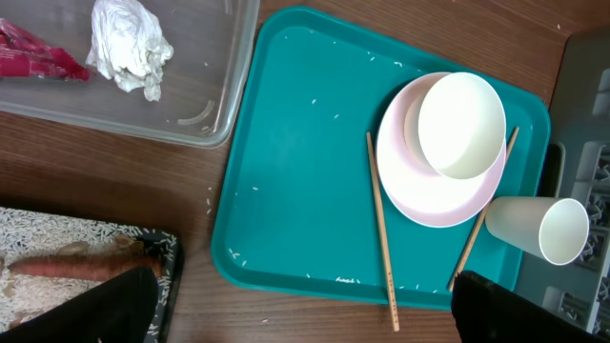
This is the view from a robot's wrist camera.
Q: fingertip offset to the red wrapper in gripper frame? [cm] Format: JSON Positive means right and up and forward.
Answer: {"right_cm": -21.9, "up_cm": 4.7, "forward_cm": 19.1}
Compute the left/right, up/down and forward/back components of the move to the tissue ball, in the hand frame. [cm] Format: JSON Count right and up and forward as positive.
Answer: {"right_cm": -14.6, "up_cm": 5.7, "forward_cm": 20.3}
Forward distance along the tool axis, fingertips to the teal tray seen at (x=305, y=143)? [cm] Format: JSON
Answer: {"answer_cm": 25.4}
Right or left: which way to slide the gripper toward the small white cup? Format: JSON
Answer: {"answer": "right"}
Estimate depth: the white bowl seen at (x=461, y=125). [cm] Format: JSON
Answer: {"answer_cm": 38.6}
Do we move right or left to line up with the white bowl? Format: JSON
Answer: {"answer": "right"}
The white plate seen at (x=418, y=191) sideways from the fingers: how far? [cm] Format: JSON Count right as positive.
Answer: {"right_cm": 14.0}
